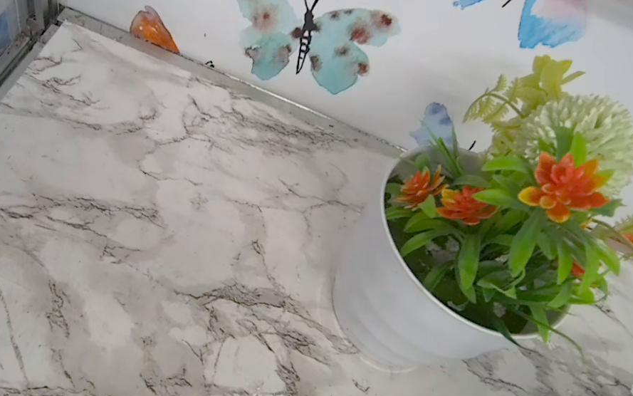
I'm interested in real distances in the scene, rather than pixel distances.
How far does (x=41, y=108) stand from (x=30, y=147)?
0.043 metres

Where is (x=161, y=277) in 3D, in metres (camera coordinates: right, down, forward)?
(-0.120, 0.058, 0.349)

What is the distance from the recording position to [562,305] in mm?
276

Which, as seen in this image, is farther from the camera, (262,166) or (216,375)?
(262,166)

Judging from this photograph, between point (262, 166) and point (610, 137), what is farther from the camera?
point (262, 166)

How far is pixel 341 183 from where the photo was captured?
0.474 m

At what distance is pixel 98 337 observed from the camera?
12.08 inches

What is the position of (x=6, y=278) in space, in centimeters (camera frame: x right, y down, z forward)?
(-22.1, 5.3, 30.0)

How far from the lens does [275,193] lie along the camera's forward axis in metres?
0.438

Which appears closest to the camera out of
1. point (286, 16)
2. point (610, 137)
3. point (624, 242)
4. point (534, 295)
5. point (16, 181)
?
point (534, 295)

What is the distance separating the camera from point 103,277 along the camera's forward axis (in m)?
0.330

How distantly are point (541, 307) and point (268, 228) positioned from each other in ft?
0.665

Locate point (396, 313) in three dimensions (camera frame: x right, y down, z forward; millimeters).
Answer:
(45, 67, 310)

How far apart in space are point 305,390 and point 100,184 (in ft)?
0.730

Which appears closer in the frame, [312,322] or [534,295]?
[534,295]

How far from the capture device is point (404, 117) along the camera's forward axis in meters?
0.532

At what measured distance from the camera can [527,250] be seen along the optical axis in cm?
24.0

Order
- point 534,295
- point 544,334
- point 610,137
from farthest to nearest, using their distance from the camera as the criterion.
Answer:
point 610,137 → point 544,334 → point 534,295

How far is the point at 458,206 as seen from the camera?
0.937 ft

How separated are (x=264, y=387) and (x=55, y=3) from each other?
43.1 centimetres

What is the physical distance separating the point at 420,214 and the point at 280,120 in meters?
0.223

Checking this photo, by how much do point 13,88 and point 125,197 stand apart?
147 millimetres

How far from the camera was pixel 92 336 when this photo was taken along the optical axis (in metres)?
0.305
